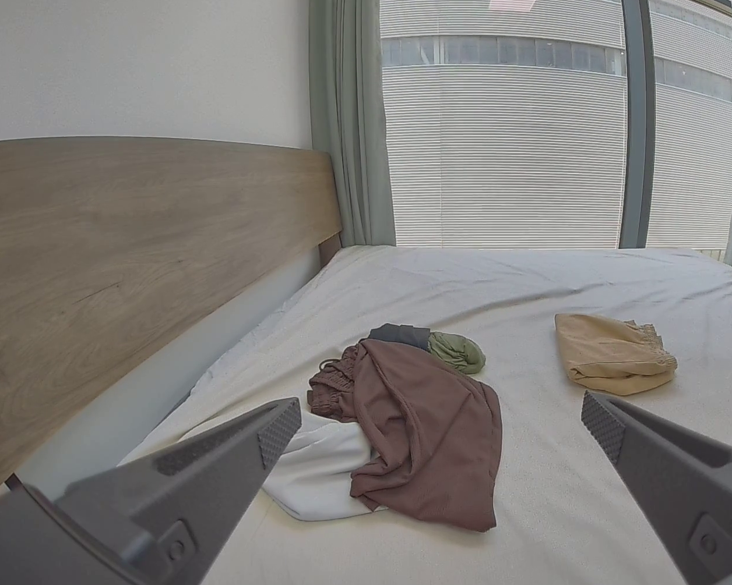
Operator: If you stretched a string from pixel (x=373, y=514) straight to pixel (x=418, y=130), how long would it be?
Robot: 150.5 centimeters
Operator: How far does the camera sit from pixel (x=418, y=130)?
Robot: 135.7 centimeters
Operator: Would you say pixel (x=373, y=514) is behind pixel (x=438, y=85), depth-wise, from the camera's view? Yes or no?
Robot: No
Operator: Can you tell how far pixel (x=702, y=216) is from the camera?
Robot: 101.2 centimeters
